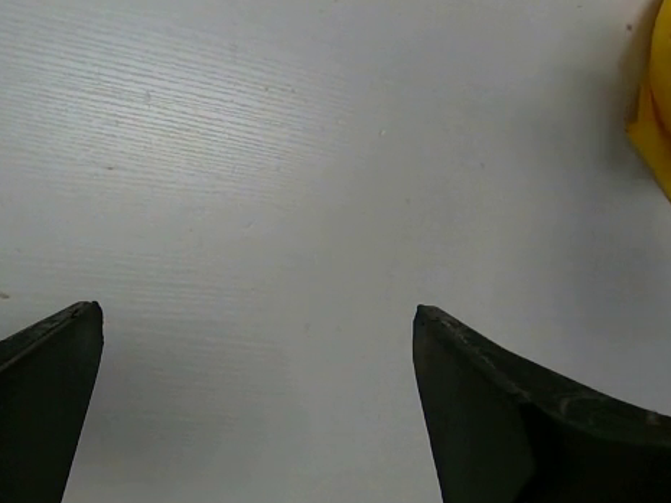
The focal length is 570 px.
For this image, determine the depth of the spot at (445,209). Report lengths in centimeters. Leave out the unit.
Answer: 44.4
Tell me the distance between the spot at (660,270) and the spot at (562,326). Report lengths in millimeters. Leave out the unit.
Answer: 117
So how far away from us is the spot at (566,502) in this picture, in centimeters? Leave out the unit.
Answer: 7.3
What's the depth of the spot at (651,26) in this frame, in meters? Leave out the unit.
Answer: 0.509
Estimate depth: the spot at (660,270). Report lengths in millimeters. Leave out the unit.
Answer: 538
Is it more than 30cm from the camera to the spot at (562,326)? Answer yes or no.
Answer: Yes
